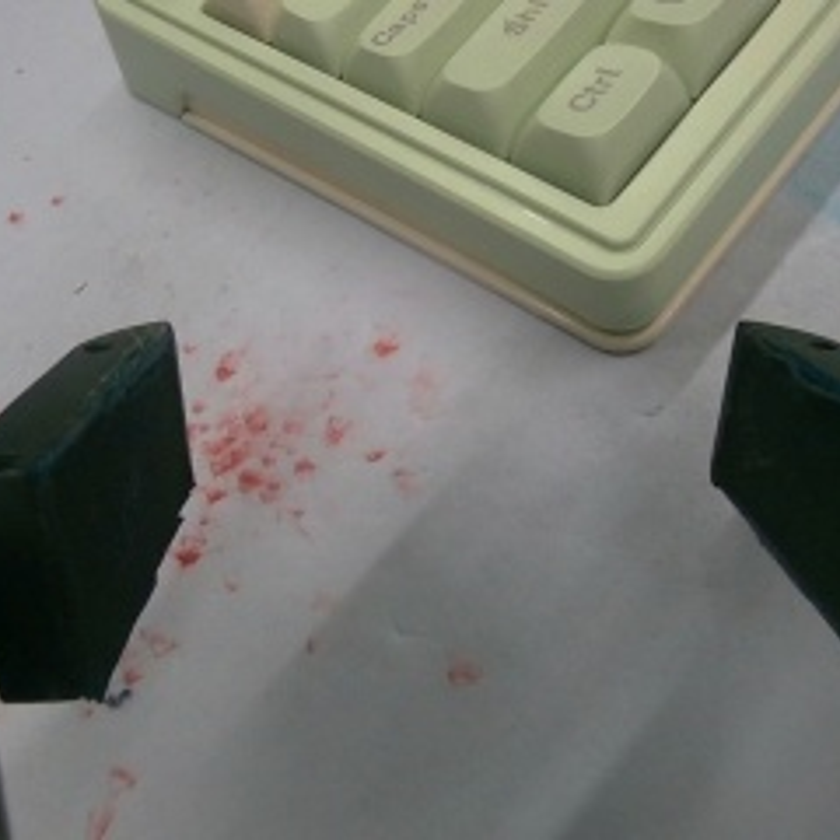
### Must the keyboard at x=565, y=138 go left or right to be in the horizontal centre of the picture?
left

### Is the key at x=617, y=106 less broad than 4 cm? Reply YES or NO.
YES

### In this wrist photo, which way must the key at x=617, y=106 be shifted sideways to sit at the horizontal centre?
left

